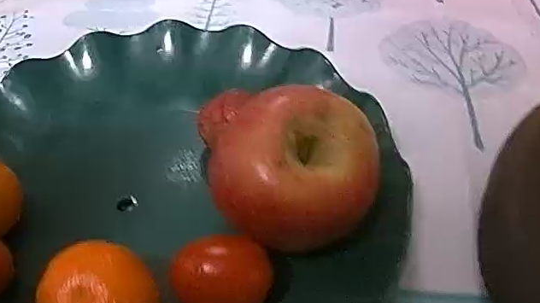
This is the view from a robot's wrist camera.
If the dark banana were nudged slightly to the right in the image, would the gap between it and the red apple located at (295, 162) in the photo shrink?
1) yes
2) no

2) no

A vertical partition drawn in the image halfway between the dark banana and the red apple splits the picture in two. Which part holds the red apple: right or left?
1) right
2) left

2) left

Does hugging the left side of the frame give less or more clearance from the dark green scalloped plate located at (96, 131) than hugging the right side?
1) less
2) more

1) less

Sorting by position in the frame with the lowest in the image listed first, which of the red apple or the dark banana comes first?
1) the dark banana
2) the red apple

1) the dark banana

